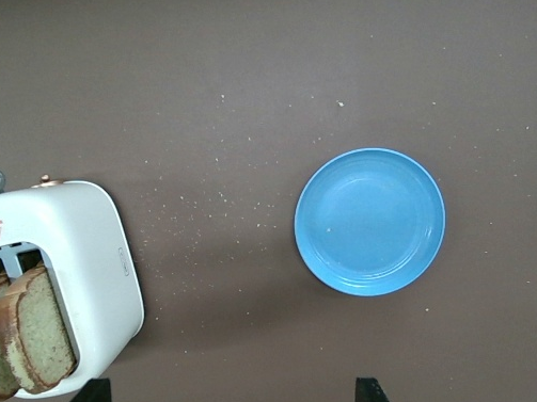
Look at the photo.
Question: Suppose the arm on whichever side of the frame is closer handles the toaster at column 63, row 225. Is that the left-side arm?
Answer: Yes

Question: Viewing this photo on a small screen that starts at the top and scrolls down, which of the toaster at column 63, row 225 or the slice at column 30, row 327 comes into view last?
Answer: The slice

